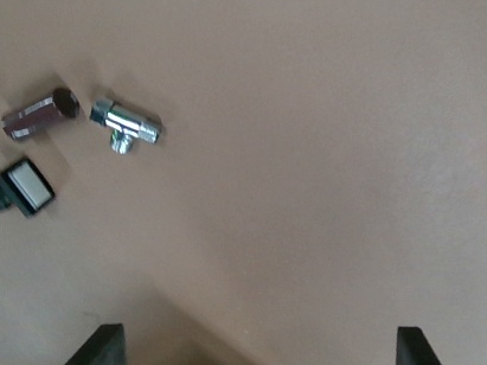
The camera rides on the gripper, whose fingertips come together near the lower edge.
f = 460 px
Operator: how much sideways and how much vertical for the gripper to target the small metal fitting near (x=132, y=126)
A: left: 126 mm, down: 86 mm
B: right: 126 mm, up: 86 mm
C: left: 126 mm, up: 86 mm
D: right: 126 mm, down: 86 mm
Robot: C
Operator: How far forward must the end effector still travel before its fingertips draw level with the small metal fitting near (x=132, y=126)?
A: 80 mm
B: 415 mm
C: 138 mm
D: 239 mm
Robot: D
